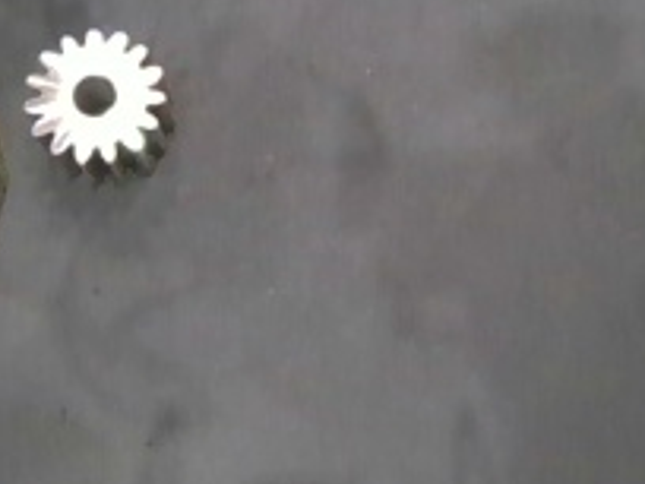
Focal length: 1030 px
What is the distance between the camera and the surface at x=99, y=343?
373 millimetres

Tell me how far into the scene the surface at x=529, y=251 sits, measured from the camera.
383 millimetres

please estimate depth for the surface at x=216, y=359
373 millimetres

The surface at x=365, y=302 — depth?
378 millimetres

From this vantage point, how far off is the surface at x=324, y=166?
387 millimetres

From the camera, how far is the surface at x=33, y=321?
374 millimetres

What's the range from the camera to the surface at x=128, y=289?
377 millimetres

